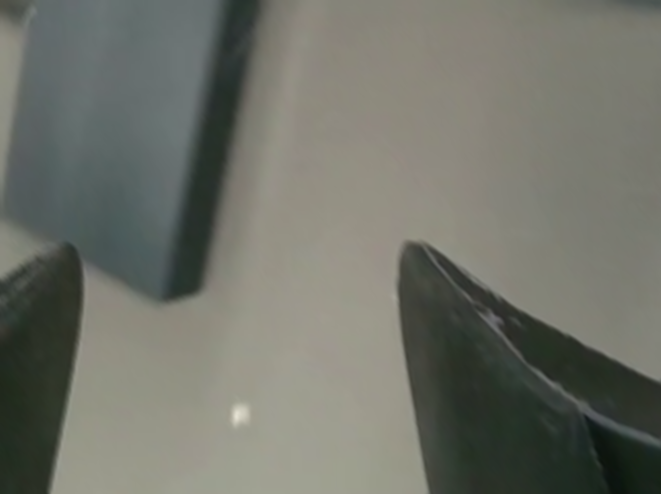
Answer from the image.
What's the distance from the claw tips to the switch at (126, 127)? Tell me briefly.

approx 16 cm

